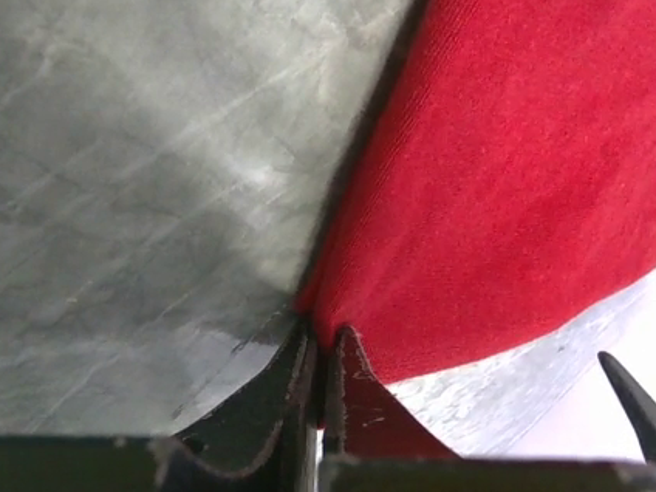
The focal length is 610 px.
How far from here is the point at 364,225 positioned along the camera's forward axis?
0.411ft

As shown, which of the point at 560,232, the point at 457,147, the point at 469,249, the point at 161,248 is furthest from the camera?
the point at 560,232

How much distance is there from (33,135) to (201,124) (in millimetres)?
24

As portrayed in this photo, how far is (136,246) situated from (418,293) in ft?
0.285

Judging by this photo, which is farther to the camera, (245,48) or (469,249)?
(469,249)

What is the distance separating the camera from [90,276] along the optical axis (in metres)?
0.095

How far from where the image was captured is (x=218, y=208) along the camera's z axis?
0.103 metres

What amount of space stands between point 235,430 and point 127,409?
5.3cm

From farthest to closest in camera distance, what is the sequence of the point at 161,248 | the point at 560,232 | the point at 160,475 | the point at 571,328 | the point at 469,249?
1. the point at 571,328
2. the point at 560,232
3. the point at 469,249
4. the point at 161,248
5. the point at 160,475

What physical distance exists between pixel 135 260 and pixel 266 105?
3.3cm

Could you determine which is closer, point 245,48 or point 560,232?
point 245,48

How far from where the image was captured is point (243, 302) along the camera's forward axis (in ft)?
0.416

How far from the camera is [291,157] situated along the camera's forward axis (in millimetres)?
107

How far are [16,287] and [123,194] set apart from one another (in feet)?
0.065

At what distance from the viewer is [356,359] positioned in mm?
115

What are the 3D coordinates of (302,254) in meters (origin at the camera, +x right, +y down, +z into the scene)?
(-0.005, 0.002, 0.129)

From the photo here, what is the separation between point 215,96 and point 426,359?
0.434 ft

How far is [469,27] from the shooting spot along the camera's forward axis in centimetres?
10.6

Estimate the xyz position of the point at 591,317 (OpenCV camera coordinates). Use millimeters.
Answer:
(190, 52, 425)

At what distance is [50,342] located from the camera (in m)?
0.099

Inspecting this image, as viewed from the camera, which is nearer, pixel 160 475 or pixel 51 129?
pixel 160 475

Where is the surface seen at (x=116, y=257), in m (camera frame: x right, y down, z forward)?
(-0.033, 0.002, 0.096)

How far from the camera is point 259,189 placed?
0.107m
